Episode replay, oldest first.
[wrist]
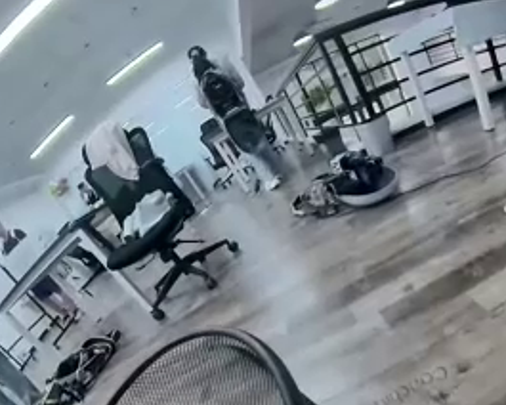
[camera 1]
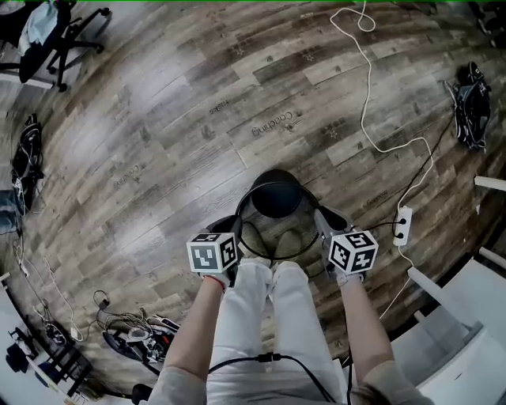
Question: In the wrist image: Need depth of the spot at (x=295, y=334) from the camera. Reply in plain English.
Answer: Seen from the camera, the spot at (x=295, y=334) lies at a depth of 84 centimetres.

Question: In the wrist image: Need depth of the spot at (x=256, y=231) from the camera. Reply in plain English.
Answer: From where the picture was taken, the spot at (x=256, y=231) is about 207 centimetres away.

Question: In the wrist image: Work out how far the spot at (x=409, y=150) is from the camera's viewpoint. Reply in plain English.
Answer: In camera coordinates, the spot at (x=409, y=150) has a depth of 190 centimetres.

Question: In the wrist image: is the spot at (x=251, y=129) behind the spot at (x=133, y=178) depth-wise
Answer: yes

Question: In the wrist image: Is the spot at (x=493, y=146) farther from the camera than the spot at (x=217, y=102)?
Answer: no

